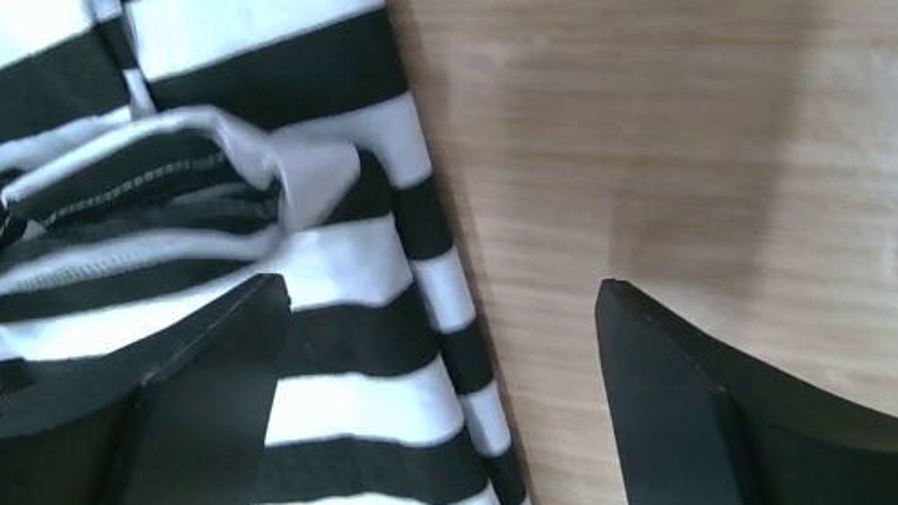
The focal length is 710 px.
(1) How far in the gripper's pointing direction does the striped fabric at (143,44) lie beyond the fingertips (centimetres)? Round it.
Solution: about 5 centimetres
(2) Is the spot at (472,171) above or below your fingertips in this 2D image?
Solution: above
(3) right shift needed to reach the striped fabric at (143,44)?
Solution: nope
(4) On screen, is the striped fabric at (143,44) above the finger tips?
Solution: yep
